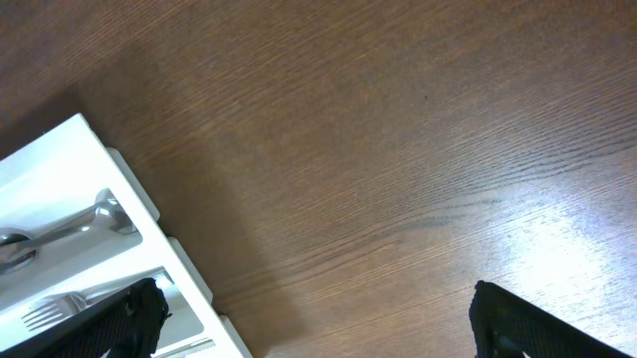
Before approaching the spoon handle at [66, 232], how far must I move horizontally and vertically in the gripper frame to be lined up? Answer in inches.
Left 11.0 in and down 5.2 in
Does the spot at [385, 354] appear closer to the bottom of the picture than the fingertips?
Yes
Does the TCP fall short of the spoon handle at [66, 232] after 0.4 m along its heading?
No
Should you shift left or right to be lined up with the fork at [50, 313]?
Left
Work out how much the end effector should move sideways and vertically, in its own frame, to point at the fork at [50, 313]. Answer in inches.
Left 12.5 in and down 9.2 in
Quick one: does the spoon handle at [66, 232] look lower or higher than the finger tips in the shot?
Higher
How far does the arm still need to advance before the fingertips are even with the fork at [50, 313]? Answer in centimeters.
About 20.5 cm
